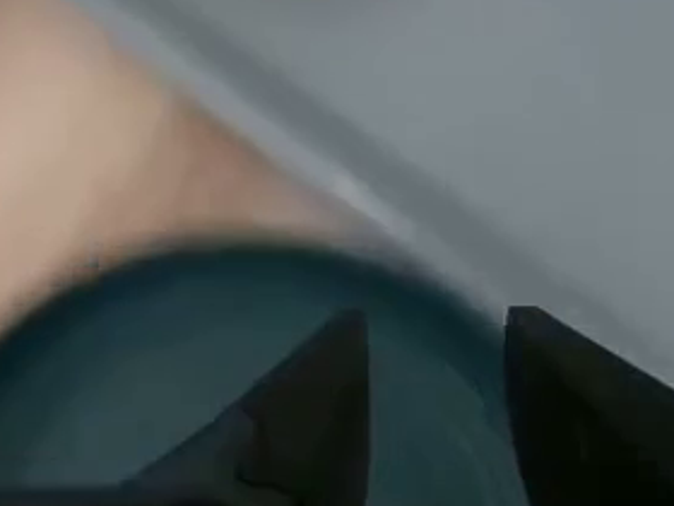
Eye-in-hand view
Operator: How far is the spot at [655, 73] from the spot at [434, 271] (centimeters)? No need to be exact. Spell it out.
Robot: Nine centimetres
Operator: I need the actual distance from the spot at [330, 90] to the spot at [408, 340], not the on-screen one. In centimeters, please. No need to be exact. Spell it out.
Robot: Eight centimetres
Operator: What's the camera depth reading for the spot at [408, 340] (centimeters)? No need to be exact. Spell it out.
Robot: Twenty-one centimetres
Operator: Is the spot at [434, 271] set back farther from the camera than the spot at [326, 459]? True or false?
Robot: True
Operator: Tell me if the spot at [330, 90] is nearer to the camera than 10 centimetres. True or false?
Robot: False
